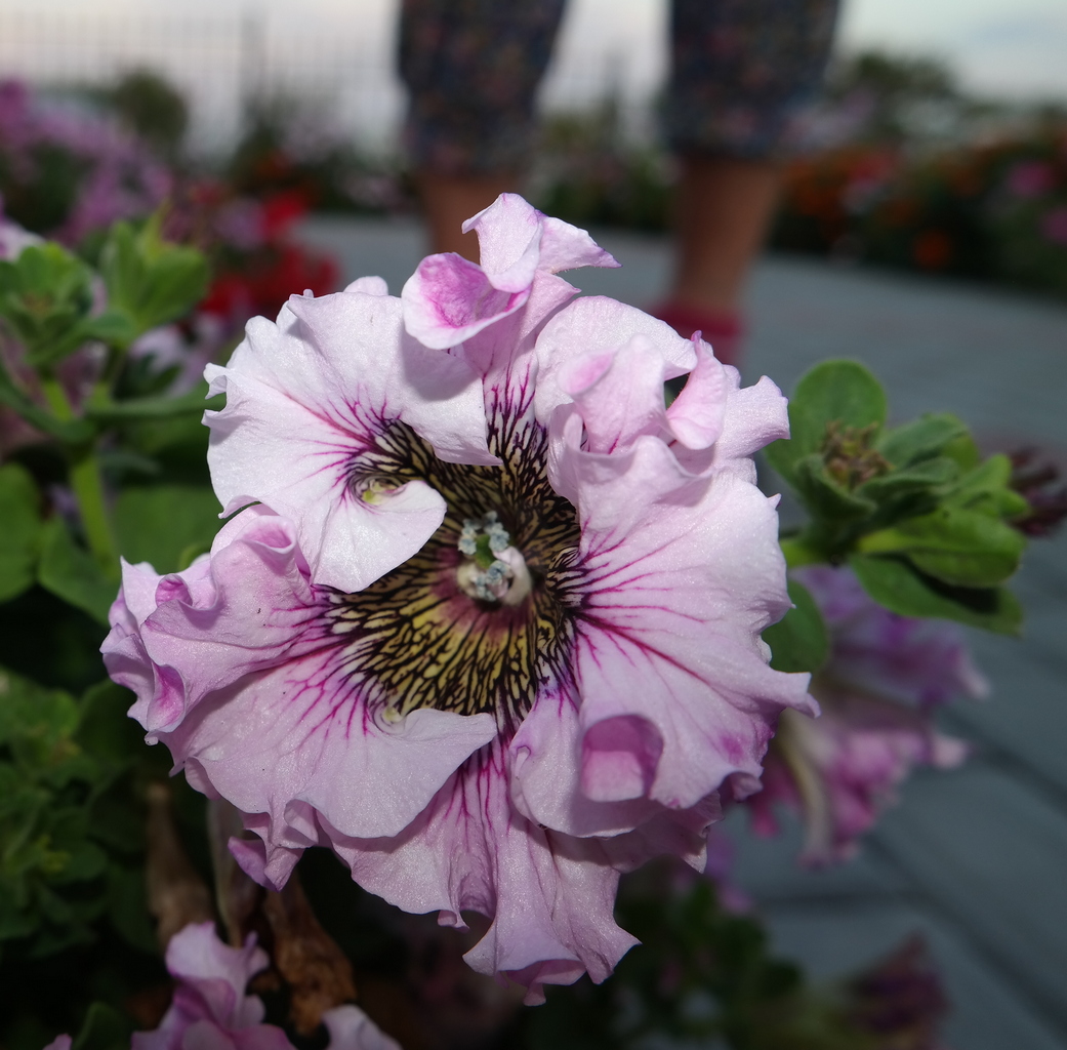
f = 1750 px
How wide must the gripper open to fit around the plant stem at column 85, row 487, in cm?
0.6 centimeters.
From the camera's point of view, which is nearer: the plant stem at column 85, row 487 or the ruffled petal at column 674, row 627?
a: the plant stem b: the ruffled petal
b
